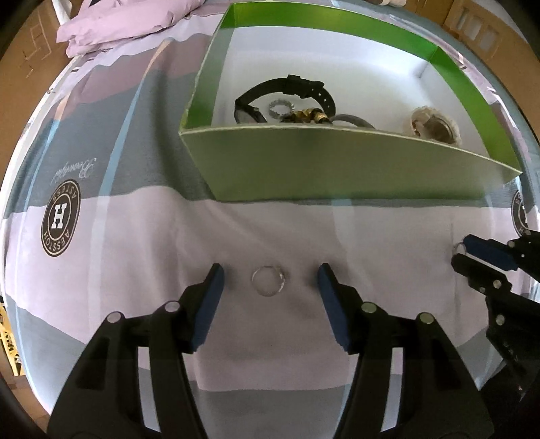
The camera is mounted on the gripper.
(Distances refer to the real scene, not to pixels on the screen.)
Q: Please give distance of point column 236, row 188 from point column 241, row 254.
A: About 41 millimetres
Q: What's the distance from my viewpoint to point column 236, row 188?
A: About 119 millimetres
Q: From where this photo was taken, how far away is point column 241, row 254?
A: About 127 millimetres
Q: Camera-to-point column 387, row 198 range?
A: About 141 millimetres
